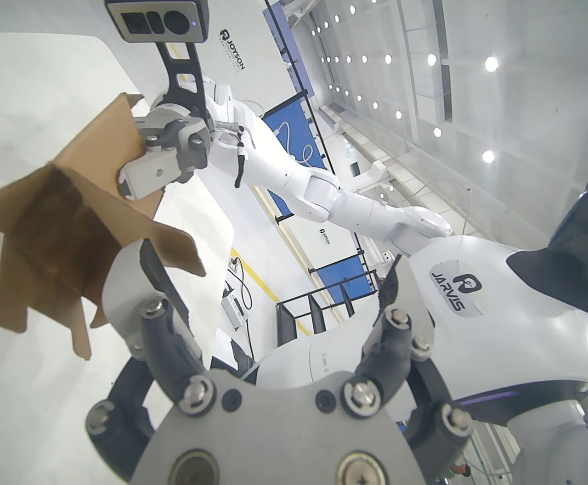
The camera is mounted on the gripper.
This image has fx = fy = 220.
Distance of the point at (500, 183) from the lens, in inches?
Close to 131.6 inches.
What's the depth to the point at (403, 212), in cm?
Estimated at 52.7 centimetres.
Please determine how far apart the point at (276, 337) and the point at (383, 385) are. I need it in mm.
2215 millimetres or so.
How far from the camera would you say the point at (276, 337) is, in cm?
Its depth is about 210.8 centimetres.
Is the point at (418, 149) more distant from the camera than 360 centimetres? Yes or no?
Yes
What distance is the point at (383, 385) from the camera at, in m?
Close to 0.060 metres.
